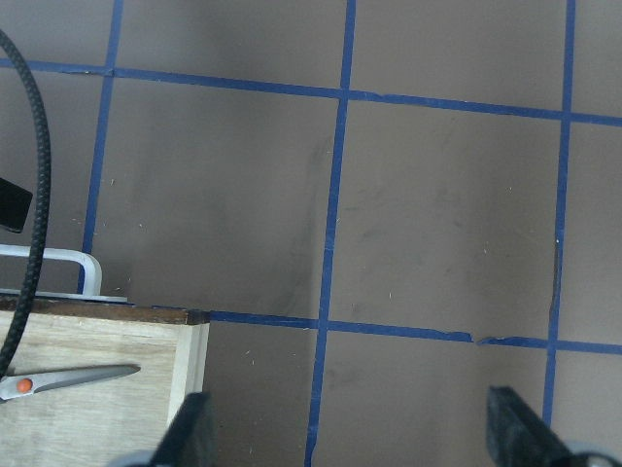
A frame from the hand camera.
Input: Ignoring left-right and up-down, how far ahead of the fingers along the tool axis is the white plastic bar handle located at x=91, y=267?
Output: ~15.5 centimeters
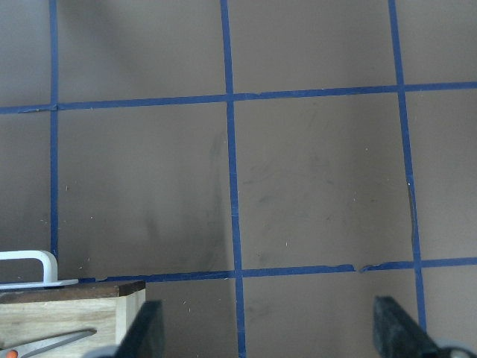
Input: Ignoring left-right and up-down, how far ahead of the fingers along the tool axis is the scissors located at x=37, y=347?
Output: ~16.4 centimeters
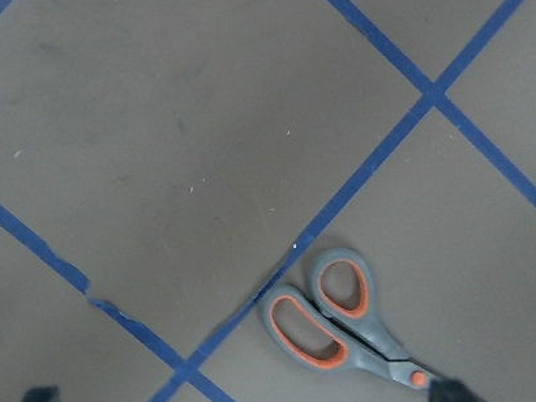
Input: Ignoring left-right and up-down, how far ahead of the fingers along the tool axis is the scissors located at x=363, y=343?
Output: ~23.2 centimeters
